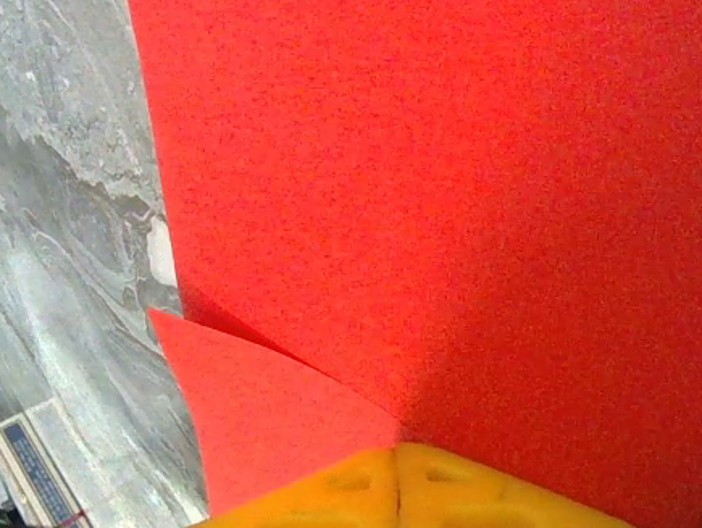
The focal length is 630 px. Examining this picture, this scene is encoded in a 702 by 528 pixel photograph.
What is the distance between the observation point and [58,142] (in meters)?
0.16

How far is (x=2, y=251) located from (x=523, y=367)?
0.797 feet

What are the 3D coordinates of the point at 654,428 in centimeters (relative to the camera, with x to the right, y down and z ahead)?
(3.0, 1.6, 6.0)

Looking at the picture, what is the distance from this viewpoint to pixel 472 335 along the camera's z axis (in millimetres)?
74

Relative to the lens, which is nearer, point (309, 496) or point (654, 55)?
point (654, 55)

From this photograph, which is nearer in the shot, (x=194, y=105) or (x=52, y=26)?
(x=194, y=105)

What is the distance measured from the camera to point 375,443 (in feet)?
0.32

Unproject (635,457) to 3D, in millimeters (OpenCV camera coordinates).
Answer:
(29, 20, 63)

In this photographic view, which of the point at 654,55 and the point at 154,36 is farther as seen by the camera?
the point at 154,36

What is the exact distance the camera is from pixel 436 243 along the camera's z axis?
73mm

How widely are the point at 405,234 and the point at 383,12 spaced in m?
0.03

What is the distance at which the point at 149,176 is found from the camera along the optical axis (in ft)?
0.42

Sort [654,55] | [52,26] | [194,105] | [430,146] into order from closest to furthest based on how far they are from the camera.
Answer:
[654,55], [430,146], [194,105], [52,26]

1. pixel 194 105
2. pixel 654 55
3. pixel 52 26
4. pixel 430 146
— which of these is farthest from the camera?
pixel 52 26

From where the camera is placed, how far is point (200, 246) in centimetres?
11.5

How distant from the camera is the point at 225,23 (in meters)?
0.09

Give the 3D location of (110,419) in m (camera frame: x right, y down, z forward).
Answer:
(-0.081, 0.052, 0.222)

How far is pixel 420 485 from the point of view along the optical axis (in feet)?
0.25

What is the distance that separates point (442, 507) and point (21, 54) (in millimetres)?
147

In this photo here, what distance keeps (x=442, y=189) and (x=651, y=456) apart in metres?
0.04

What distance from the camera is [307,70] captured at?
7.8 centimetres

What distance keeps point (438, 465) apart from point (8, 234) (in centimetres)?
20.9

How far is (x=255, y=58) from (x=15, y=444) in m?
0.34
